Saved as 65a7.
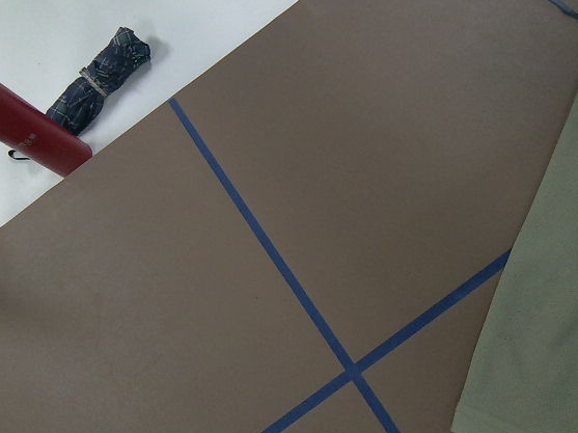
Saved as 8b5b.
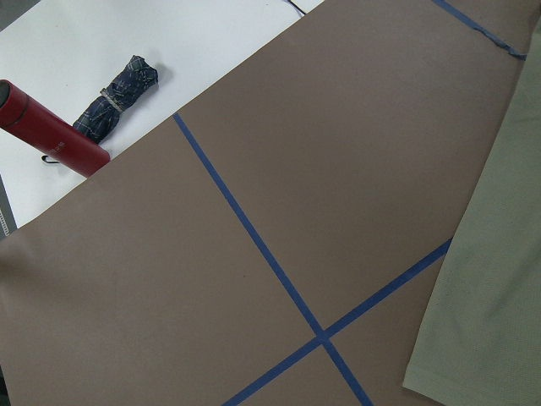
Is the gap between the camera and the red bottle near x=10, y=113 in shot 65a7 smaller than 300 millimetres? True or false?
false
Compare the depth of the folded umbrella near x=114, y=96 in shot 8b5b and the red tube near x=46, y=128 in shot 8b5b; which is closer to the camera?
the red tube
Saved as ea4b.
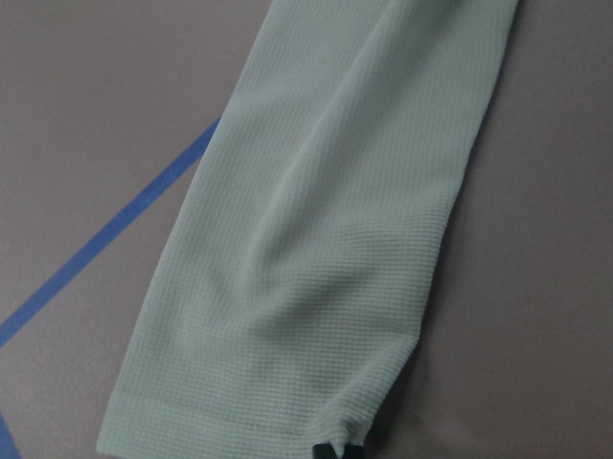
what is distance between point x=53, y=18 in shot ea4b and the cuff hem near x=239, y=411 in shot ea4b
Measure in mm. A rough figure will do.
278 millimetres
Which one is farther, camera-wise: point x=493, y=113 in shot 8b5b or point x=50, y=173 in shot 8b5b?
point x=50, y=173 in shot 8b5b
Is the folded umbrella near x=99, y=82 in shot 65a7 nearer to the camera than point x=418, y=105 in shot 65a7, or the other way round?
point x=418, y=105 in shot 65a7
